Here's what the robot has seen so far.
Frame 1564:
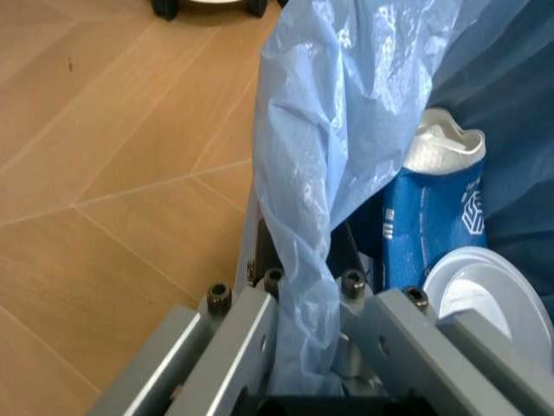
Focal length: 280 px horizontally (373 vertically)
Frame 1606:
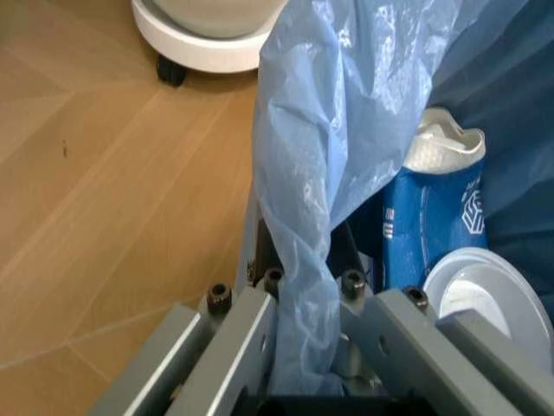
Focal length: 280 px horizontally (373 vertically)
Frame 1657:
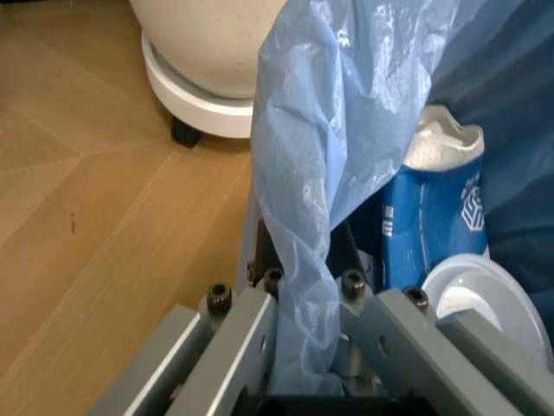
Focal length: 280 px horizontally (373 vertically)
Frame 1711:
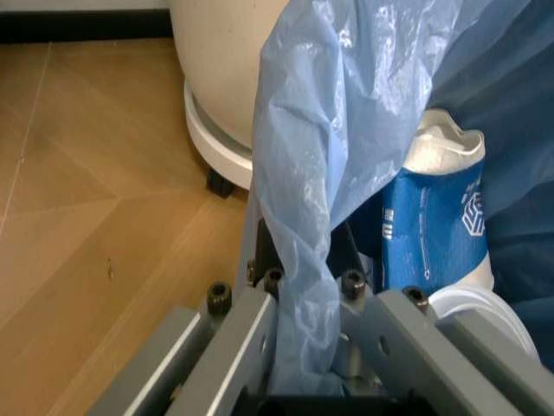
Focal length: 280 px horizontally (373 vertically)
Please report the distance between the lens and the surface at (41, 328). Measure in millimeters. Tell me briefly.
I'd estimate 450 millimetres.

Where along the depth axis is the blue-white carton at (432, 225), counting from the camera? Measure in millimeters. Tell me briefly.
Approximately 188 millimetres.

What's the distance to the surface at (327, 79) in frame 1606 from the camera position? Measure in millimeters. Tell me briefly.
It's roughly 92 millimetres from the lens.

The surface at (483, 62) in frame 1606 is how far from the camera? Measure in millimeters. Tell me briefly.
156 millimetres, roughly.

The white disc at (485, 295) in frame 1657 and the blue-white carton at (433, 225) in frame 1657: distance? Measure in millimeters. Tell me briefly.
Best guess: 49 millimetres.

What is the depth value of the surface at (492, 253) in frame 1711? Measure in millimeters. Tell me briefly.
Its depth is about 205 millimetres.

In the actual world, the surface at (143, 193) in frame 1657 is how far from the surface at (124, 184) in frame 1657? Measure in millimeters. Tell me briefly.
I get 42 millimetres.

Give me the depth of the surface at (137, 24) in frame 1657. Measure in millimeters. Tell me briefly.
About 744 millimetres from the camera.

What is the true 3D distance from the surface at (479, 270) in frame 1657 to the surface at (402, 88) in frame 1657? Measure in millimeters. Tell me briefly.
roughly 132 millimetres

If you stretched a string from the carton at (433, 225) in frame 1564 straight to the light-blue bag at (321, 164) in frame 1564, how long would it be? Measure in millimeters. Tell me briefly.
That's roughly 126 millimetres.

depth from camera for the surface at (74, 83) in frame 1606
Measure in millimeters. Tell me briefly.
The surface at (74, 83) in frame 1606 sits about 612 millimetres away.

